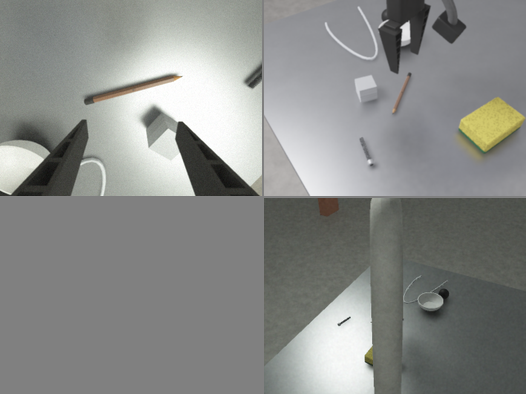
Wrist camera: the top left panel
[request] Nearer to camera: the bowl at (11, 163), or the cube at (163, 137)? Use a full sentence.
[reply] Between the bowl at (11, 163) and the cube at (163, 137), the lens is nearest to the cube.
[request] Nearer to camera: the pencil at (132, 89), or the point at (14, 170)? Use a full sentence.
[reply] Between the pencil at (132, 89) and the point at (14, 170), the lens is nearest to the pencil at (132, 89).
[request] Nearer to camera: the point at (250, 167), or the point at (106, 108)? Use a full sentence.
[reply] Between the point at (250, 167) and the point at (106, 108), the lens is nearest to the point at (106, 108).
[request] Nearer to camera: the point at (43, 26), or the point at (121, 107)? Use a full sentence.
[reply] Between the point at (43, 26) and the point at (121, 107), the lens is nearest to the point at (43, 26).
[request] If I'm looking through this camera, how far away is the point at (208, 25)? Use a full sentence.
[reply] The depth of the point at (208, 25) is 0.16 meters.
[request] At what distance from the camera does the point at (171, 69) appear? Use a full sentence.
[reply] Measured from the camera, the point at (171, 69) is 0.18 meters away.
[request] How far off is the pencil at (132, 89) from the cube at (163, 137)? Use a full sentence.
[reply] The pencil at (132, 89) lies at a distance from the cube at (163, 137) of about 0.06 meters.
